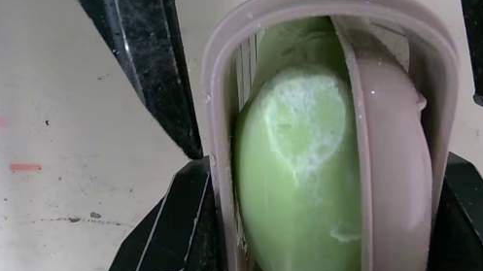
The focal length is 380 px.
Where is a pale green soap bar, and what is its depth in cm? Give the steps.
Location: (296, 151)
Endpoints: (235, 172), (358, 163)
Size in the image = √((358 - 235)² + (172 - 163)²) = 123 px
Physical size ≈ 2.1 cm
Distance from the camera = focal length · physical size / size in the image = 380 · 2.1 / 123 = 6.5 cm
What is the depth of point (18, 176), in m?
0.137
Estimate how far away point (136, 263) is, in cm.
6.1
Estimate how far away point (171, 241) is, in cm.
6.1
